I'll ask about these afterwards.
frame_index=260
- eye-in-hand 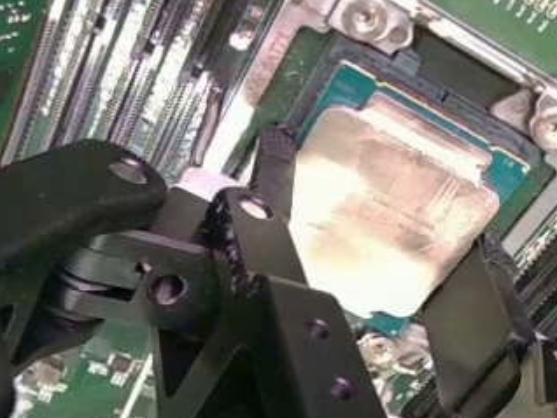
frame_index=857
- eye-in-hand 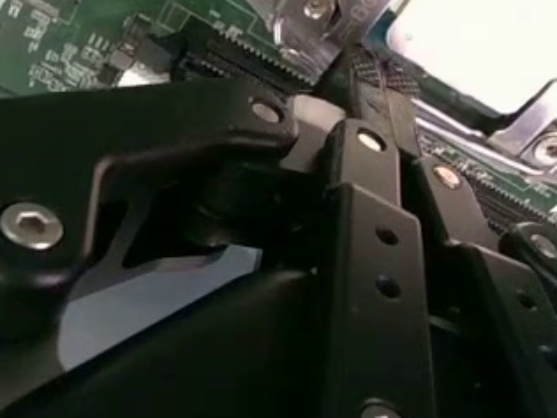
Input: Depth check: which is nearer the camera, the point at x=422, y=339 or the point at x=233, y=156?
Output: the point at x=422, y=339
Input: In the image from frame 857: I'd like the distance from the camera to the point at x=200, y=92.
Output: 10.5cm
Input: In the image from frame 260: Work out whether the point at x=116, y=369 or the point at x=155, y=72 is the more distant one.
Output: the point at x=116, y=369
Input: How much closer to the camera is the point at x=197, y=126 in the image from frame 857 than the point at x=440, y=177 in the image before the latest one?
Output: 4.0cm
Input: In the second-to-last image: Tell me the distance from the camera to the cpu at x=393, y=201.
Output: 14.2cm
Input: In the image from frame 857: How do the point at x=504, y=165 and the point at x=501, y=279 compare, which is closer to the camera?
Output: the point at x=501, y=279
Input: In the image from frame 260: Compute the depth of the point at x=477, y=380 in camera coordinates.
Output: 12.3cm
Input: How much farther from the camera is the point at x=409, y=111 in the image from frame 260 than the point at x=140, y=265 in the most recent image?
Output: 3.6cm
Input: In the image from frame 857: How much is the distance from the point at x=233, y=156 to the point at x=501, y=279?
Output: 4.1cm
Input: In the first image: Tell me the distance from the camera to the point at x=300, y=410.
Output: 7.1cm
